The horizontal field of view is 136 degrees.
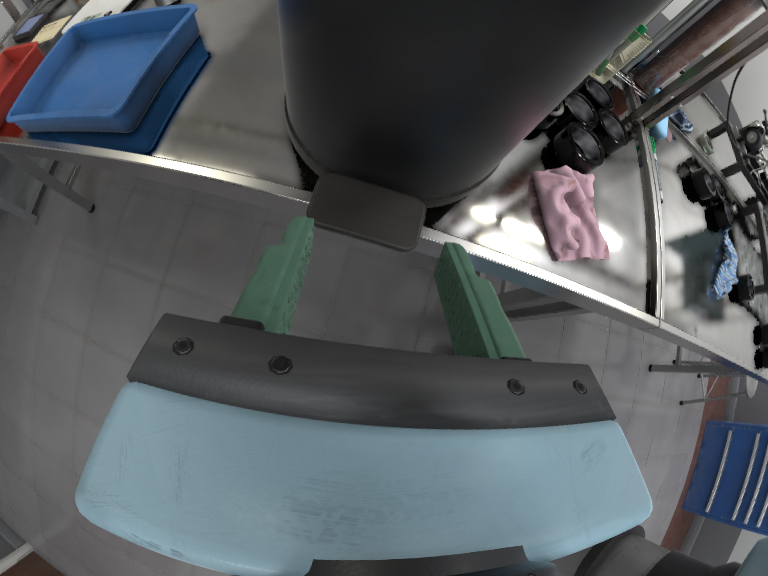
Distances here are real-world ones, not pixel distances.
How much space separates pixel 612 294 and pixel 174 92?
60.4cm

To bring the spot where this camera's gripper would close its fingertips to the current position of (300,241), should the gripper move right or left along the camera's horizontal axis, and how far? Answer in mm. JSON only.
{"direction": "left", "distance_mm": 29}

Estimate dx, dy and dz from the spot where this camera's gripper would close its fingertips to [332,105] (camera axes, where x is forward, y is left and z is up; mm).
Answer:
(37, 31, 101)

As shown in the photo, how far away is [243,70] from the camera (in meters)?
0.30

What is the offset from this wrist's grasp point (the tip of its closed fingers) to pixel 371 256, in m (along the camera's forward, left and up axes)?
(0.931, 0.039, 0.087)

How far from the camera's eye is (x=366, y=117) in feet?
0.61

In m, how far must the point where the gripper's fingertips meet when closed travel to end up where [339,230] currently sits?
0.11

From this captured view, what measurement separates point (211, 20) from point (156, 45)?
0.09 metres

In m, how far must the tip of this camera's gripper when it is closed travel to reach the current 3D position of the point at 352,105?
0.10

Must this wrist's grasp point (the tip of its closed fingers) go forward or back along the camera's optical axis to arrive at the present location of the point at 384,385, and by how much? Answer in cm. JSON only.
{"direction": "back", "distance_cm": 9.1}

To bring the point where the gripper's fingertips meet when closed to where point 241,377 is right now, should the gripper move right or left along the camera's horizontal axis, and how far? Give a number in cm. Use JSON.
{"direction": "left", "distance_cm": 2.3}

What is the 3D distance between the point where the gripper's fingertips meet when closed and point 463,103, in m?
0.10

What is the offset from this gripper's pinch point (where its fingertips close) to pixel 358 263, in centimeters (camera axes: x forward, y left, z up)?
(91.9, 8.2, 6.2)

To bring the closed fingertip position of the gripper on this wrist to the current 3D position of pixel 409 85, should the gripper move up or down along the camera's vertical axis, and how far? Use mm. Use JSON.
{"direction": "up", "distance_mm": 88}

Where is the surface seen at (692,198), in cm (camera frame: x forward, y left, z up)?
(43.5, -64.2, 18.6)

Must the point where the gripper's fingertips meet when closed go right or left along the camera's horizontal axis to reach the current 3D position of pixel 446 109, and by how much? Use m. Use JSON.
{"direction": "right", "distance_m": 0.039}

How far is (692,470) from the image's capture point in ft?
4.15

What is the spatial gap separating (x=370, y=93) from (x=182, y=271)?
3.449 feet

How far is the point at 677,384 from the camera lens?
129.6 cm

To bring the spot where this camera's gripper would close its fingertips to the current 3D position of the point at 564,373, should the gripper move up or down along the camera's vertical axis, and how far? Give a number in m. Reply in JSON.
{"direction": "down", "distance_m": 0.041}
